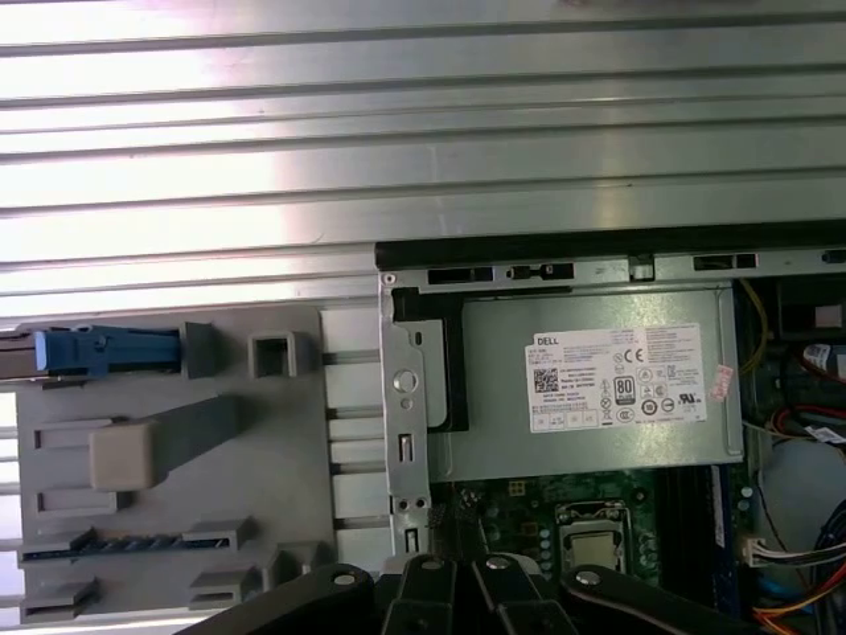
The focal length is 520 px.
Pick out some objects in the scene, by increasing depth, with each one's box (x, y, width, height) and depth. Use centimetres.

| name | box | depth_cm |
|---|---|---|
| gray plastic block | [90, 396, 153, 96] | 23.1 |
| blue plastic part | [34, 327, 147, 50] | 23.8 |
| gray plastic block | [21, 578, 78, 45] | 33.9 |
| gray plastic block | [188, 568, 72, 42] | 34.4 |
| gray plastic block | [19, 528, 77, 26] | 34.5 |
| gray plastic block | [182, 517, 76, 33] | 34.6 |
| gray plastic block | [180, 321, 41, 59] | 35.3 |
| gray plastic block | [260, 545, 40, 46] | 35.5 |
| gray plastic block | [36, 487, 94, 32] | 35.6 |
| green motherboard | [442, 470, 219, 115] | 35.7 |
| gray plastic block | [33, 418, 81, 32] | 35.8 |
| gray plastic block | [249, 332, 66, 46] | 36.0 |

